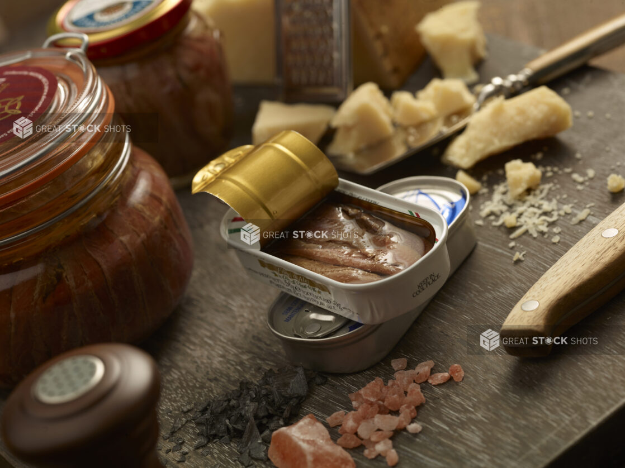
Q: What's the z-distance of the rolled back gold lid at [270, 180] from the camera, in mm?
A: 375 millimetres
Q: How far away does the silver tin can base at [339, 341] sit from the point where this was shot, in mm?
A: 363 millimetres
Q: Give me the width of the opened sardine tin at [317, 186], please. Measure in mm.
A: 50 millimetres
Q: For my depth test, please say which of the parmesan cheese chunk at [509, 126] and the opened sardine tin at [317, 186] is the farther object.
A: the parmesan cheese chunk
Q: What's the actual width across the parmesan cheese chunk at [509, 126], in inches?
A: 0.9 inches
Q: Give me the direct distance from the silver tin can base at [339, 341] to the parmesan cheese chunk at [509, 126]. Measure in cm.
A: 15.4 centimetres
